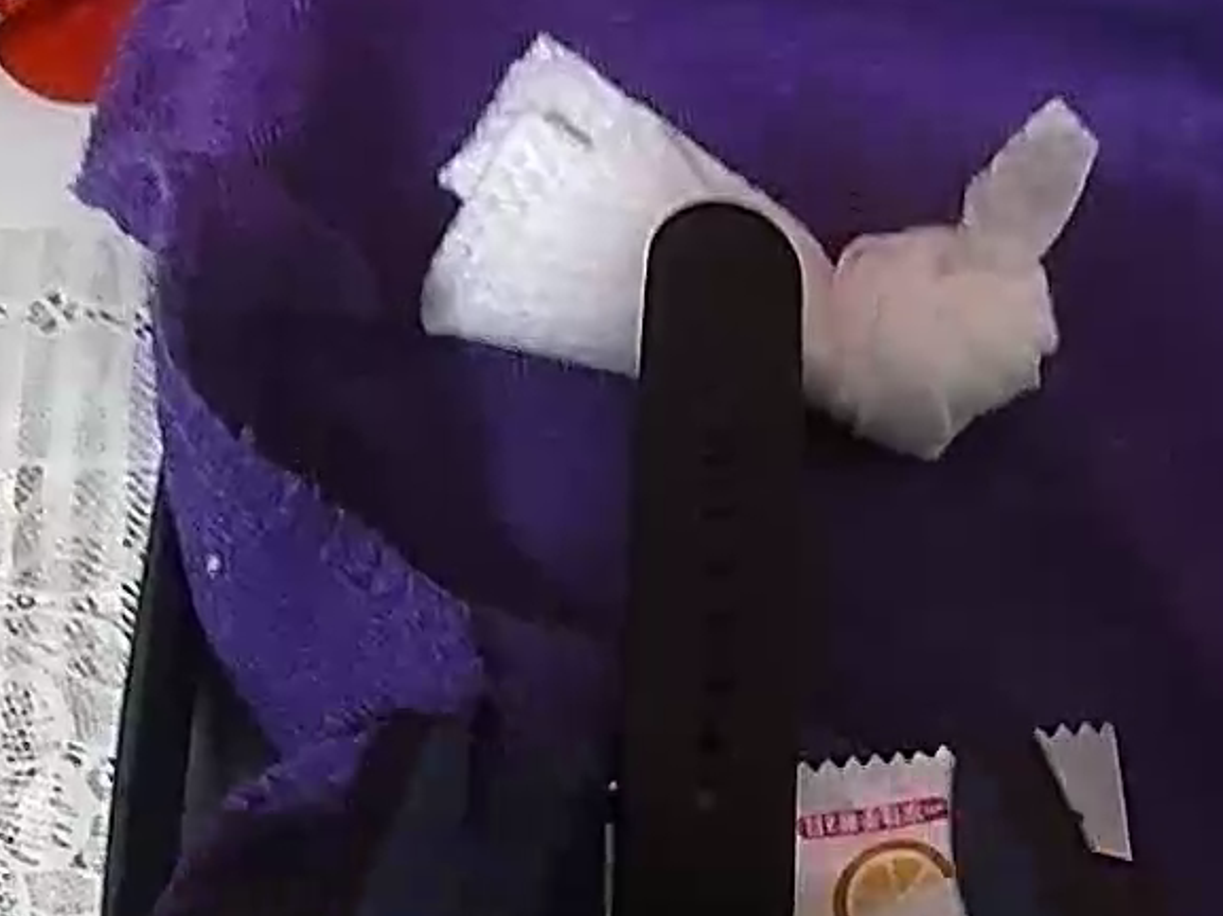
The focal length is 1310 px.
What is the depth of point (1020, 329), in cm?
16.8
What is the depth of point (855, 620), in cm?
16.3
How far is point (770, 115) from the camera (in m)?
0.195
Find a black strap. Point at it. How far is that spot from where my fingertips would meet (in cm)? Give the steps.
Where the fingertips would meet: pixel (702, 757), depth ≈ 13.1 cm
Black strap: pixel (719, 643), depth ≈ 14.2 cm
Ahead = object depth - fingertip depth = 14.2 - 13.1 = 1.1 cm
Right of the fingertips ≈ 0.2 cm
Down from the fingertips ≈ -1.0 cm
Distance = √(ahead² + right² + down²) = √(1.1² + 0.2² + (-1.0)²) = 1.5 cm
